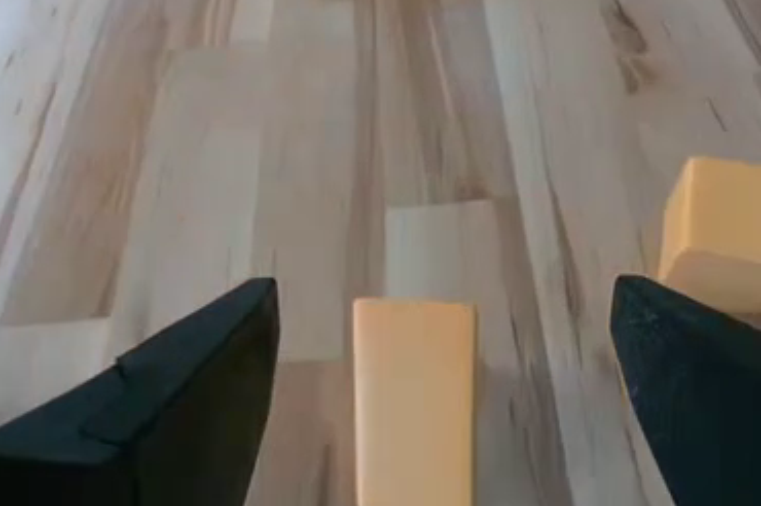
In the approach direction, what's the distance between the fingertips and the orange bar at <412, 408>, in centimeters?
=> 3.2
